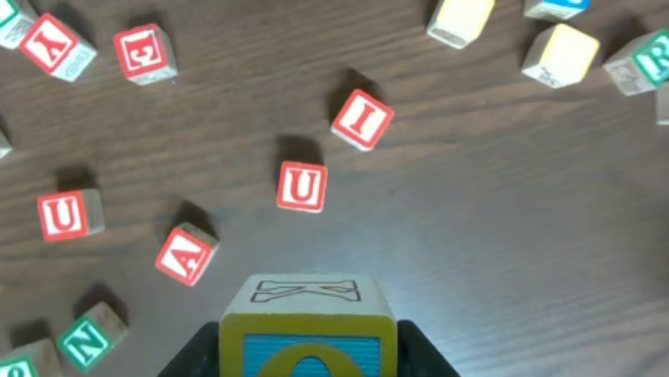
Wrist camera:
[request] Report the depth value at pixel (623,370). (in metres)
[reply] 0.370 m.
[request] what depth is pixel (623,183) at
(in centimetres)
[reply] 36.2 cm.
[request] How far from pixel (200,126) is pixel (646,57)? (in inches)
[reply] 11.9 in.
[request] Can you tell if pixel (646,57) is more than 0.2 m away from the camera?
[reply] Yes.
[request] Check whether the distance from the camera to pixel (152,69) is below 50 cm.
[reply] Yes.
